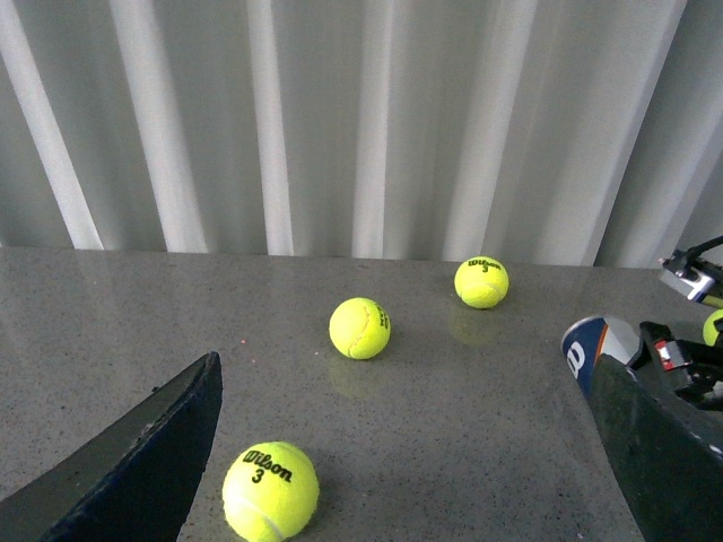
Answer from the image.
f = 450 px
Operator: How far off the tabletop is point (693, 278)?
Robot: Approx. 16.9cm
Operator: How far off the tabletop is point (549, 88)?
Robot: Approx. 26.2cm
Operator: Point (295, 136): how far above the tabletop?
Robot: Approx. 18.7cm
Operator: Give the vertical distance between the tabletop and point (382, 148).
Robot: Approx. 17.9cm
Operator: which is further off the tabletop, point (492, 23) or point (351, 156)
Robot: Point (492, 23)
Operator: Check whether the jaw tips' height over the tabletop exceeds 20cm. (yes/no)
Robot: Yes
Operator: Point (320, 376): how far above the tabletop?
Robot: Approx. 0.0cm
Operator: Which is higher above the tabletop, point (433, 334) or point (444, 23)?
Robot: Point (444, 23)
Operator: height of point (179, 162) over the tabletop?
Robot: Approx. 14.7cm
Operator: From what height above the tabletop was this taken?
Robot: Approx. 33.9cm
